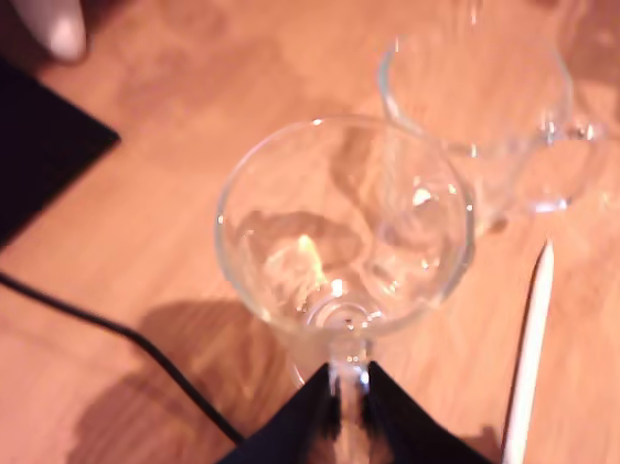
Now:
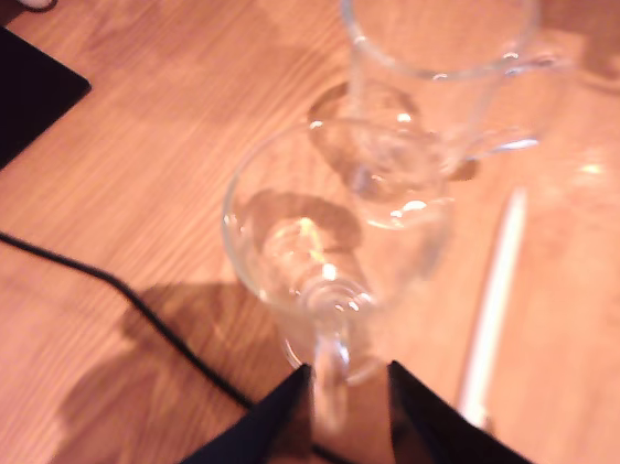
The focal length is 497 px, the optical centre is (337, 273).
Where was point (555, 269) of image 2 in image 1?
[591, 327]
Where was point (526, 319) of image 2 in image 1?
[563, 380]
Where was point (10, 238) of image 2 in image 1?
[39, 293]
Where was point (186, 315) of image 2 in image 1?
[214, 374]
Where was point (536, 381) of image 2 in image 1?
[575, 447]
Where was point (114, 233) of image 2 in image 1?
[143, 287]
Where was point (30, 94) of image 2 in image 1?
[61, 146]
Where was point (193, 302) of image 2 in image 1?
[221, 359]
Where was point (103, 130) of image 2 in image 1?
[132, 182]
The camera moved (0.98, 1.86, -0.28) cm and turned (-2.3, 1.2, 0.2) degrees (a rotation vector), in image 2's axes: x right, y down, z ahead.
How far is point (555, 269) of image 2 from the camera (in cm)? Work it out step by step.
Match in image 1: (591, 327)
Lens distortion: small
With the camera's turn undone = (591, 327) rotated by (2.3, -1.2, -0.2) degrees = (577, 306)
Shift in y = 306 - 269 = 37 px
Pixels from centre = 306 - 273 = 33 px
Depth = (focal length × move down - pixels from centre × move ahead) / shift = (497 × 1.86 - 33 × (-0.28)) / 37 = (924.42 - (-9.24)) / 37 = 933.66 / 37 = 25.2 cm
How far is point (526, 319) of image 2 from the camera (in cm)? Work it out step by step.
Match in image 1: (563, 380)
Lens distortion: small
With the camera's turn undone = (563, 380) rotated by (2.3, -1.2, -0.2) degrees = (549, 358)
Shift in y = 358 - 319 = 39 px
Pixels from centre = 358 - 273 = 85 px
Depth = (focal length × move down - pixels from centre × move ahead) / shift = (497 × 1.86 - 85 × (-0.28)) / 39 = (924.42 - (-23.8)) / 39 = 948.22 / 39 = 24.3 cm
